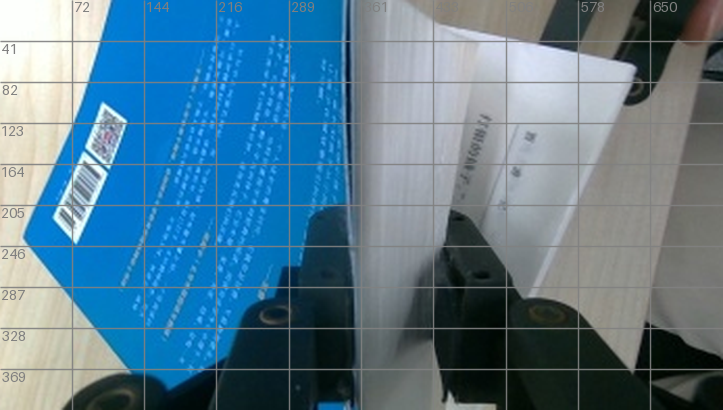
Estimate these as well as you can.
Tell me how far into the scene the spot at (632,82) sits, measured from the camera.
12.6 cm
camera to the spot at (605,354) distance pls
6.4 cm
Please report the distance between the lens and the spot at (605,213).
23.7 cm
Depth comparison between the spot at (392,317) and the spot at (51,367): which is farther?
the spot at (51,367)
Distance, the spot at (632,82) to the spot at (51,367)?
32.4 cm
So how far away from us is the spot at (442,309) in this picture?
8.9 cm
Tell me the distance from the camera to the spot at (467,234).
10.1 cm
